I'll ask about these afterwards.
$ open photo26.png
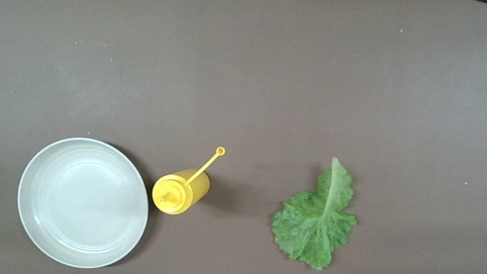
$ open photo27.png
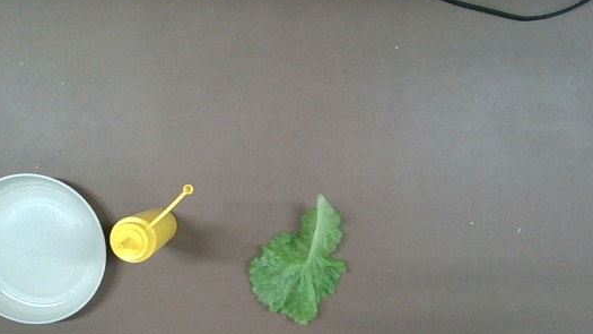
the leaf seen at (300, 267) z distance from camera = 568 mm.
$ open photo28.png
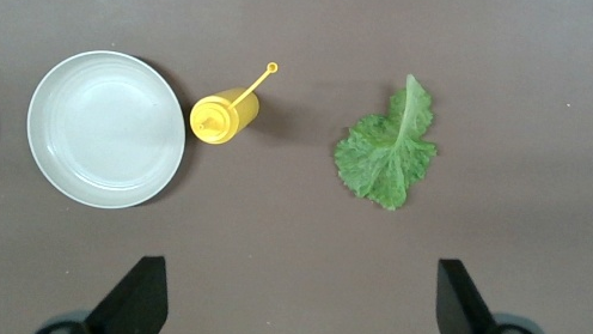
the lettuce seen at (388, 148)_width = 144 mm.
